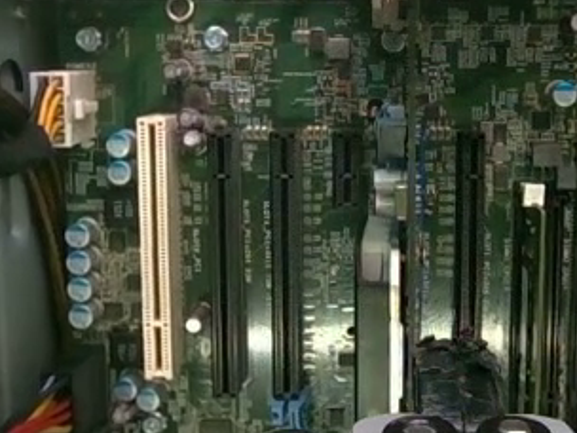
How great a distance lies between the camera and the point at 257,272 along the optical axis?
0.261 metres

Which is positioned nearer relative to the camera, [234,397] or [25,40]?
[25,40]

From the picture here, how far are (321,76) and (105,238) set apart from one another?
9.0cm

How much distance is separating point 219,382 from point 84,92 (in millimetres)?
106

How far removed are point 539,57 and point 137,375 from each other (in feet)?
0.565

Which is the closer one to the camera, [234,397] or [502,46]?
[502,46]

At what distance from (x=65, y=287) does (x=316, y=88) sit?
107 millimetres

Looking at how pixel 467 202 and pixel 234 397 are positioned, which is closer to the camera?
pixel 467 202

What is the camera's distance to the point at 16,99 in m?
0.228

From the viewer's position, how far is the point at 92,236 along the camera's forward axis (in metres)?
0.260

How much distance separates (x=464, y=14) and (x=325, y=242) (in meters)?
0.089

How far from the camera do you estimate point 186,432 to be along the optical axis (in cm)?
27.6

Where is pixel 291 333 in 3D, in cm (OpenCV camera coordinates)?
(0.2, 3.9, 26.4)

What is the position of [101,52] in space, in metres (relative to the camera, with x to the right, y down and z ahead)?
(-0.061, -0.054, 0.253)

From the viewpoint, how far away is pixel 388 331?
0.186 m

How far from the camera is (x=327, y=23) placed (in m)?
0.242

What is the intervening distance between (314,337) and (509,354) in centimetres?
6.7

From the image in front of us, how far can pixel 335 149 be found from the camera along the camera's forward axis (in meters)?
0.248

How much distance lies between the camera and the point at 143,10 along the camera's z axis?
0.248m

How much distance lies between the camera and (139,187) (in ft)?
0.847

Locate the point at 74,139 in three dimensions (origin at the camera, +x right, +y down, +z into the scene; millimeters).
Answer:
(-65, -24, 243)
